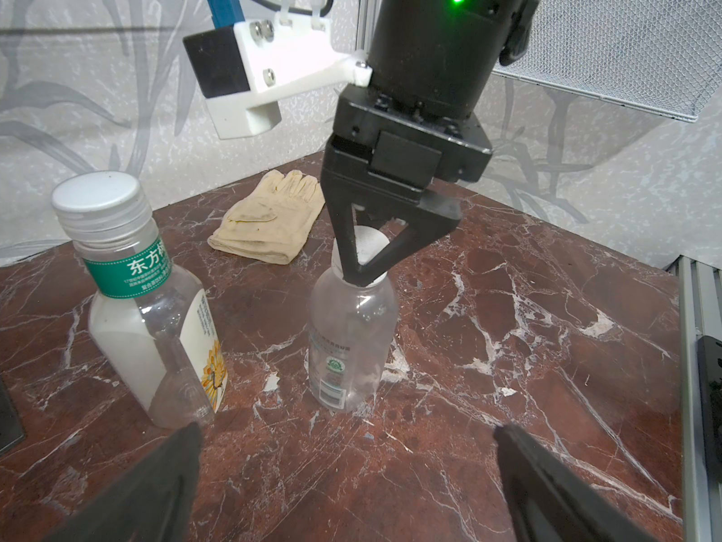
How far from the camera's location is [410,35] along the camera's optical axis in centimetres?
12.2

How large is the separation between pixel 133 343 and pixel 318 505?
17.9 cm

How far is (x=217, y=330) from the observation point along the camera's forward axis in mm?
341

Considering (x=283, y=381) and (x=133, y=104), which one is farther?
(x=133, y=104)

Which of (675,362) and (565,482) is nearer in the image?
(565,482)

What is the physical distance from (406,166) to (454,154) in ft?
0.063

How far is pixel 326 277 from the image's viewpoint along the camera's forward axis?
0.741ft

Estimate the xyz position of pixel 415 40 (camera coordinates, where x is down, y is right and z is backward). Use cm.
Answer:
(-8.6, 2.1, -12.2)

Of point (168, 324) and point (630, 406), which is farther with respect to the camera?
point (630, 406)

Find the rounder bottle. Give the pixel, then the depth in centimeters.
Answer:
[353, 328], 22.1 centimeters

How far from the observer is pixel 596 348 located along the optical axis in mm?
392

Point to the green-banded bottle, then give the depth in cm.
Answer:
(150,319), 18.4 cm

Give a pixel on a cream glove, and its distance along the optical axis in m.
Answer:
(272, 215), 0.502 m

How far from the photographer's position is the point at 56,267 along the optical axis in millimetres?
377

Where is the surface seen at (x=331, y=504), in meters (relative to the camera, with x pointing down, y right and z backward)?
(0.173, -0.024, -0.241)

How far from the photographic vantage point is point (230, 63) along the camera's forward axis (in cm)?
14.3

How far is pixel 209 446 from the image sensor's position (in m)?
0.257

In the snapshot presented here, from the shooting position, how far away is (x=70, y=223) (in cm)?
14.5

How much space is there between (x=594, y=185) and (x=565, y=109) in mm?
144

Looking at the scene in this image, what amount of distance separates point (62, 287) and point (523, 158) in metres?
0.799
